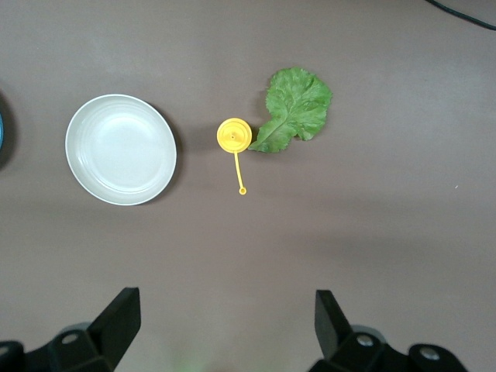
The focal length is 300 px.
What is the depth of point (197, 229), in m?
0.587
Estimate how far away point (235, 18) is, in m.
0.503
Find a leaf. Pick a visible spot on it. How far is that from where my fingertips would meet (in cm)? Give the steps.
Where the fingertips would meet: pixel (230, 296), depth ≈ 16.4 cm
Leaf: pixel (298, 97), depth ≈ 52.1 cm
Forward = object depth - fingertip depth = 52.1 - 16.4 = 35.7 cm
Right of the fingertips ≈ 9.6 cm
Down from the fingertips ≈ -21.6 cm
Distance = √(forward² + right² + down²) = √(35.7² + 9.6² + (-21.6)²) = 42.8 cm
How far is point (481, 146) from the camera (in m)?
0.543
